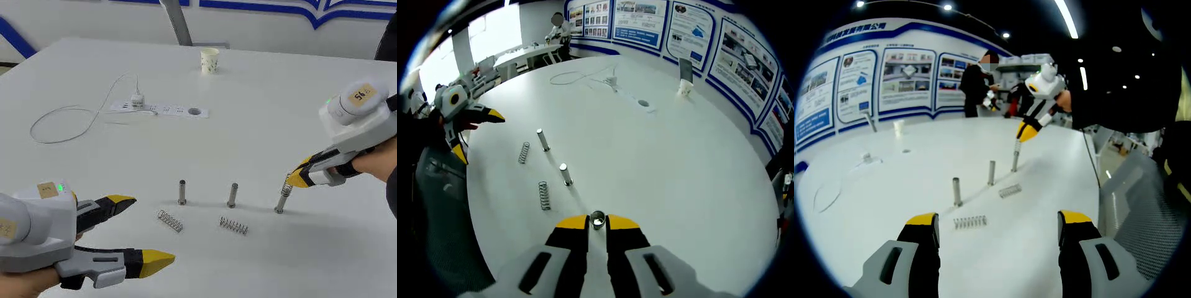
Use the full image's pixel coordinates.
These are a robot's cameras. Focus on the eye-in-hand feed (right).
> which of point (1095, 195) and the person located at (977, 92) does the camera see from farther away
person located at (977, 92)
> Is the gap between the camera and point (910, 107) smaller than 3 m? Return a boolean.
True
> Who's closer to the camera, point (1051, 218) or point (966, 126)?
point (1051, 218)
> Could you check if point (938, 106) is closer to the camera than 1.4 m? Return a boolean.
False
> How far is point (1009, 183) from me, looking through this camera (m)? Just the number.
0.310
> If you measured straight from the person located at (977, 92) to point (966, 126) with a ruler, what would you get (m)? Just the number.
0.695
